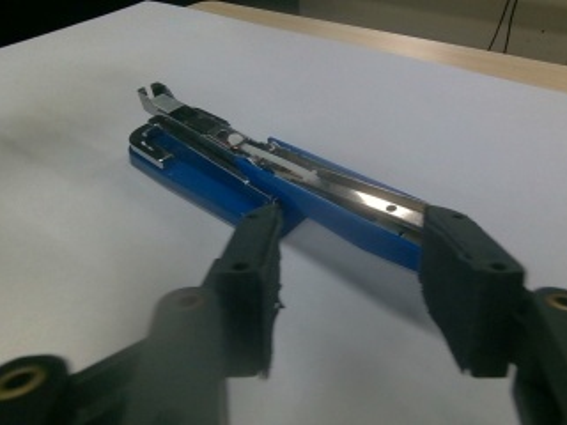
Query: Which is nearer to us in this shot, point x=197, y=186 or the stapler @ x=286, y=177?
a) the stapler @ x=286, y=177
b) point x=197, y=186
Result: a) the stapler @ x=286, y=177
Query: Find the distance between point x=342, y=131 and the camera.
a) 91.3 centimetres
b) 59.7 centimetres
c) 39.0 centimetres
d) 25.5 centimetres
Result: d) 25.5 centimetres
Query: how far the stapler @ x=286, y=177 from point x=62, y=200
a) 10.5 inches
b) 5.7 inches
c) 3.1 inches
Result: b) 5.7 inches
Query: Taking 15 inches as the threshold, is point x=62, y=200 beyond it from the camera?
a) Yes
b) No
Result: b) No
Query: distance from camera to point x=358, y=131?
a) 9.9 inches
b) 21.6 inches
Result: a) 9.9 inches
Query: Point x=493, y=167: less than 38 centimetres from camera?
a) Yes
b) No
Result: a) Yes
